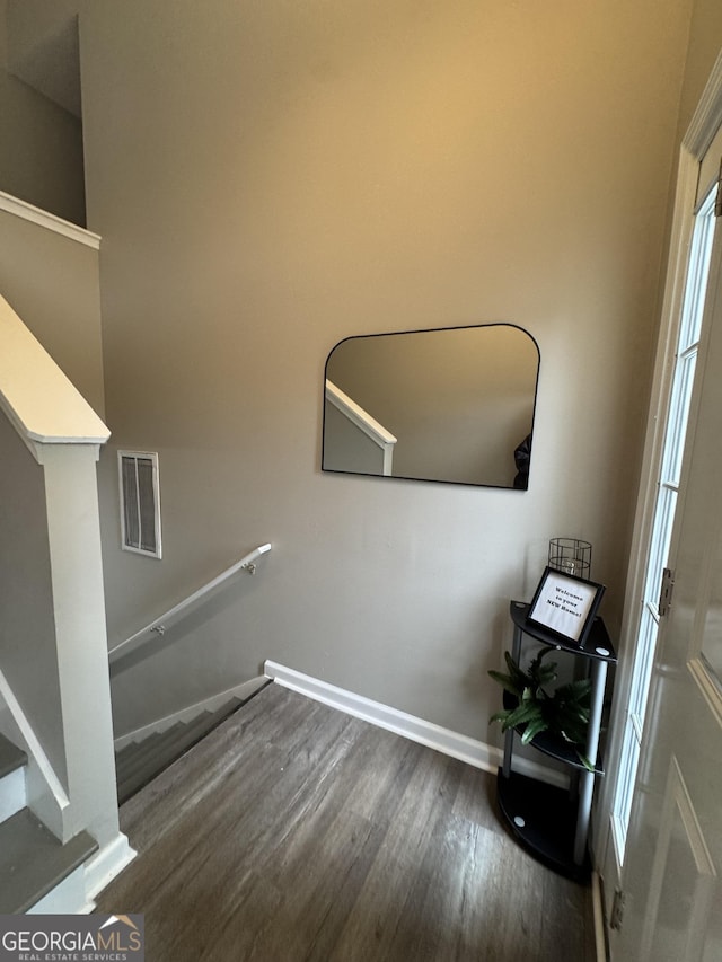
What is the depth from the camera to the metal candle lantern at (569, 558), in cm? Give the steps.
Edge pixels: (547, 558), (591, 558)
Actual size across the view ≈ 16.6 cm
Size in pixels = 591 - 547 = 44 px
Focal length ≈ 390 px
Depth = focal length * actual size / size in pixels = 390 * 16.6 / 44 = 147.1 cm
